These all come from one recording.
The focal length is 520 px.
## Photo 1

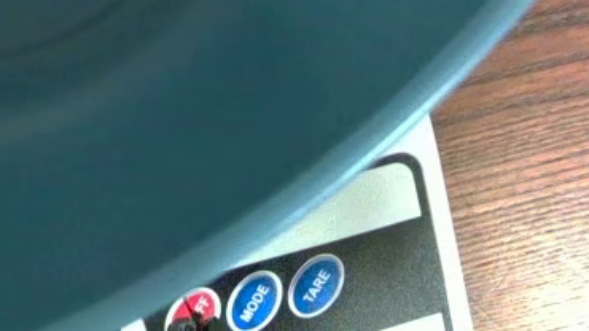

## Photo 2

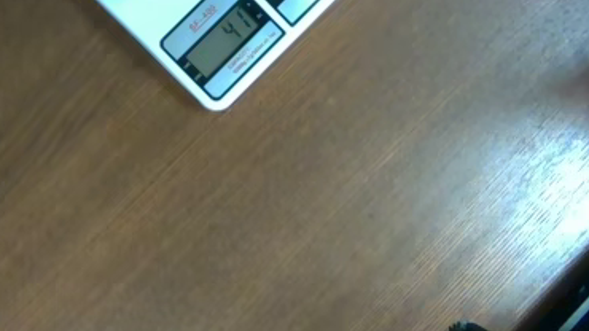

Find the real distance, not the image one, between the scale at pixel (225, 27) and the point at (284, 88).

Approx. 59 mm.

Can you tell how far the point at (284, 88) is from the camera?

Approx. 369 mm.

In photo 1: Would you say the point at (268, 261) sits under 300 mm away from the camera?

Yes.

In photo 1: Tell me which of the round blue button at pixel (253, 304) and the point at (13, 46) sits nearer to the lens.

The point at (13, 46).

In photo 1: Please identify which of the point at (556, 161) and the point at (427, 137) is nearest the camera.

The point at (427, 137).

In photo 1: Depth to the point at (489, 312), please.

Approx. 148 mm.

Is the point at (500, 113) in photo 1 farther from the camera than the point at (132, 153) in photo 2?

No.

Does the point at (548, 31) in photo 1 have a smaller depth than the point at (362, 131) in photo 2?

Yes.

